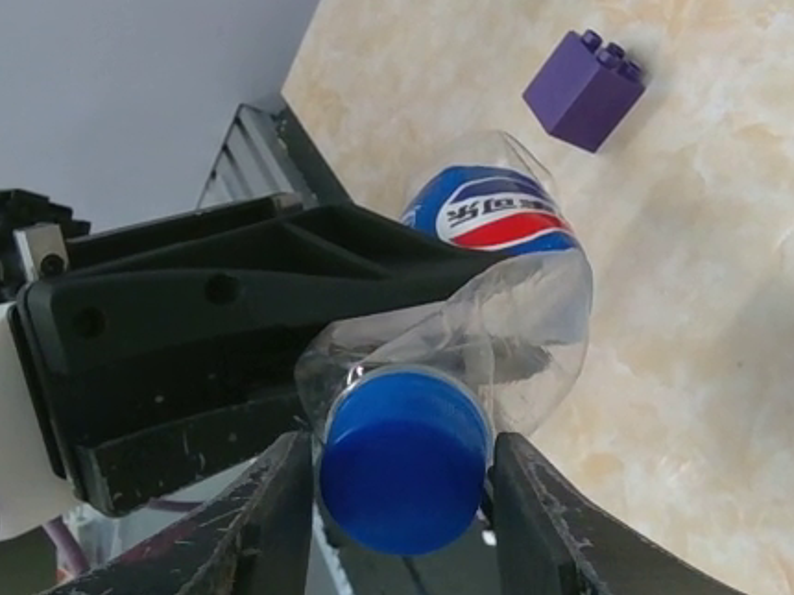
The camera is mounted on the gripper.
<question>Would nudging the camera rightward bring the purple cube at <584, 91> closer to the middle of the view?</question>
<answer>yes</answer>
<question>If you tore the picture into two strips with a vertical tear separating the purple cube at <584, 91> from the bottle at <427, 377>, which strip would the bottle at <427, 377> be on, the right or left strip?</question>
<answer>left</answer>
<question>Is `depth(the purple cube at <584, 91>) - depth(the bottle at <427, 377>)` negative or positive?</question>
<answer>positive</answer>
